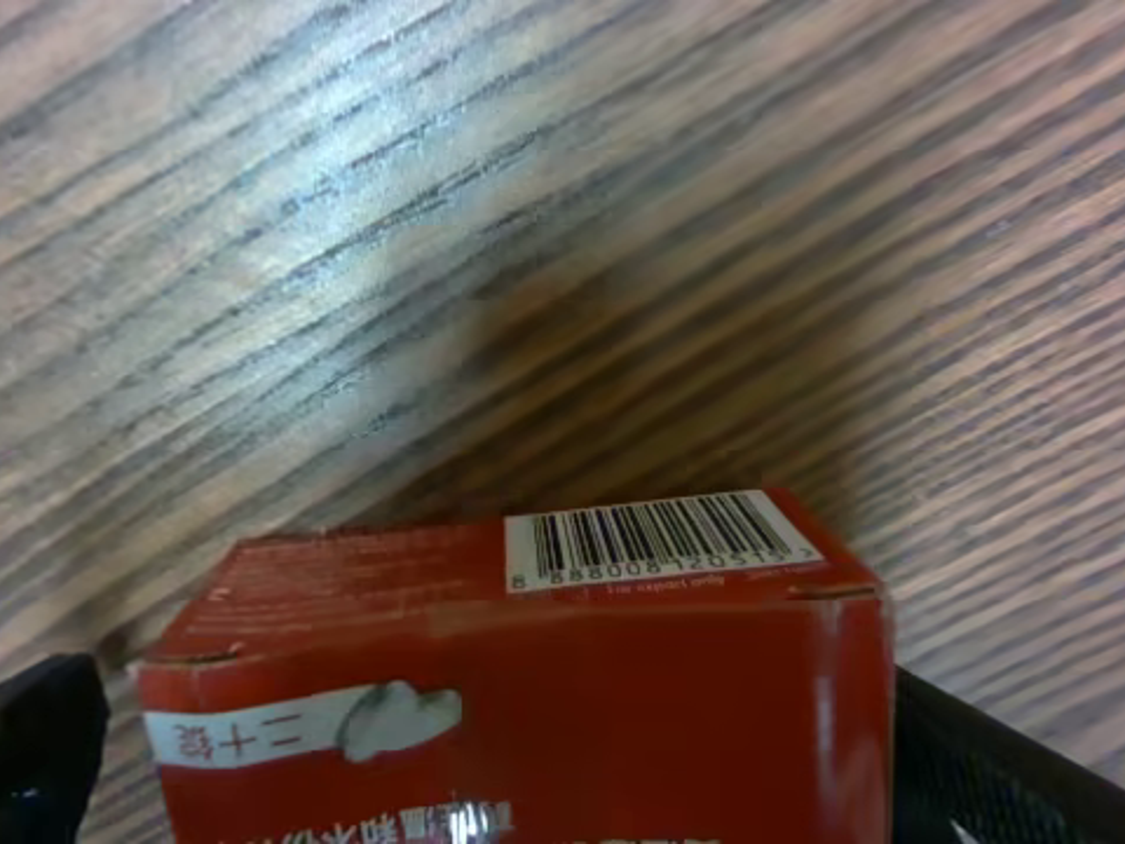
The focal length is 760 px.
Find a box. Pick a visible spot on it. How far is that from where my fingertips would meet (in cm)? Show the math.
Where the fingertips would meet: pixel (453, 698), depth ≈ 9.5 cm
Box: pixel (584, 676), depth ≈ 7.0 cm
Forward = object depth - fingertip depth = 7.0 - 9.5 = -2.5 cm
Right of the fingertips ≈ 1.2 cm
Down from the fingertips ≈ -1.1 cm
Total distance = √(forward² + right² + down²) = √((-2.5)² + 1.2² + (-1.1)²) = 3.0 cm
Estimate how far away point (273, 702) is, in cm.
7.1
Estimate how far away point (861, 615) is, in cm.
6.8
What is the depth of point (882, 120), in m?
0.09
